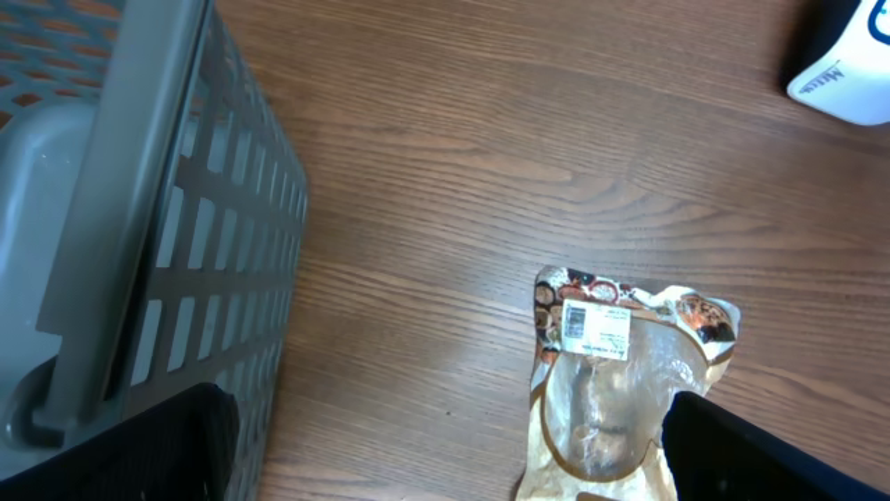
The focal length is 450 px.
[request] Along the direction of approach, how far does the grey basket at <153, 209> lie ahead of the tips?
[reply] 0.028 m
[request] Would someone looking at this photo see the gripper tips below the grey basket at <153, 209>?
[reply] yes
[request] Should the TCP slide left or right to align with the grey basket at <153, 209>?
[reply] left
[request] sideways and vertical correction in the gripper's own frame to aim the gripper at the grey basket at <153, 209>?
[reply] 0.068 m to the left, 0.035 m up
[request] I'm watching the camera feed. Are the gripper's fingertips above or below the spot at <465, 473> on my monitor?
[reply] above
